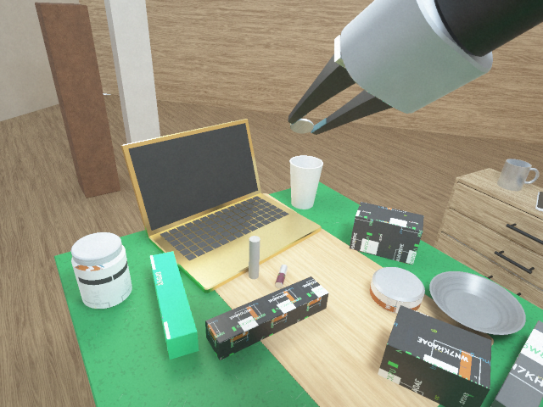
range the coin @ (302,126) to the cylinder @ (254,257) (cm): 31.9
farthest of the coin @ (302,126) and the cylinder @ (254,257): cylinder
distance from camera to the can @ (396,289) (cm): 58.4
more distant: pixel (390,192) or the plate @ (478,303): pixel (390,192)
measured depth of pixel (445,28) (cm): 21.4
